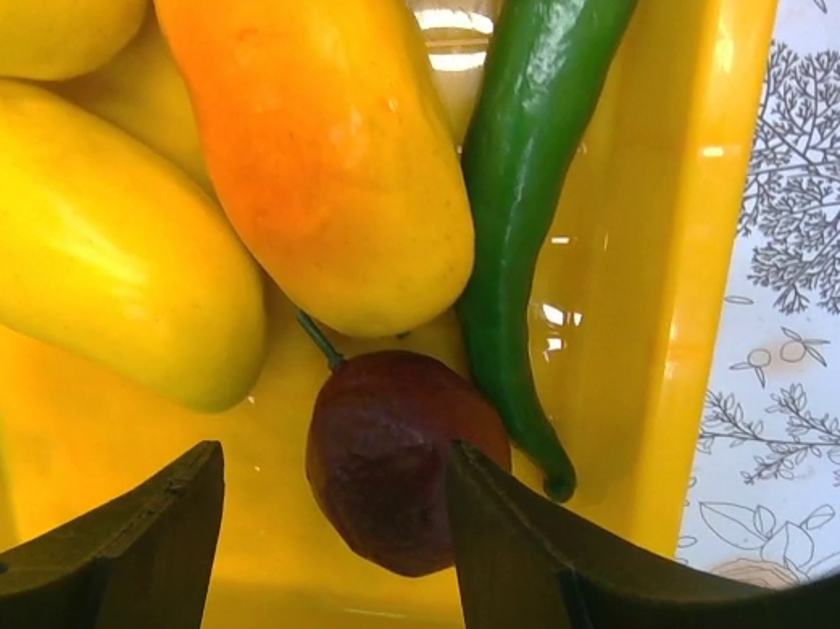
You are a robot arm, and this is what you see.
Which image half, right or left, should the arm drop a lid in so it shares a side with the yellow fruit at column 65, row 226? Return JSON. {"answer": "left"}
If you stood facing the lens, would the yellow fruit at column 65, row 226 be on your right compared to the dark purple fruit at column 390, row 408? Return JSON. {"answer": "yes"}
